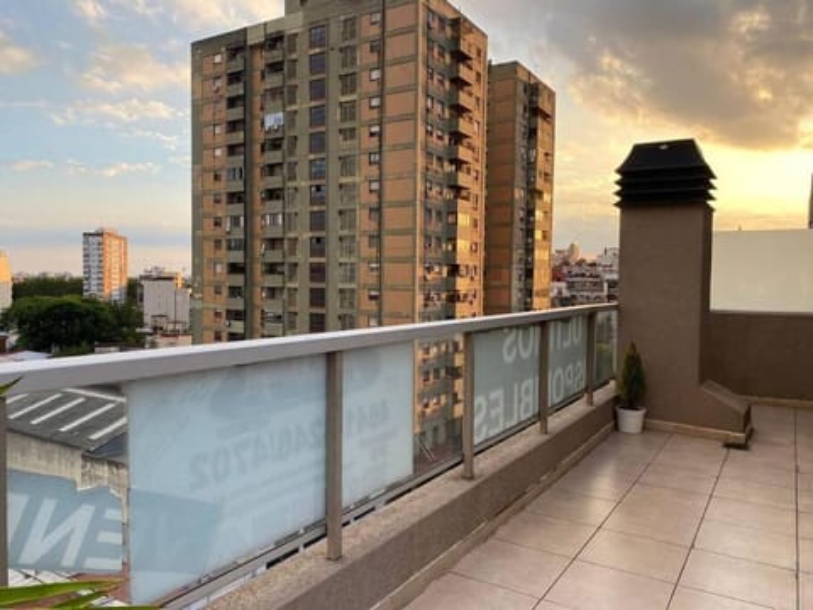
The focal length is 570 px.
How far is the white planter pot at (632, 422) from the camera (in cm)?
478.1
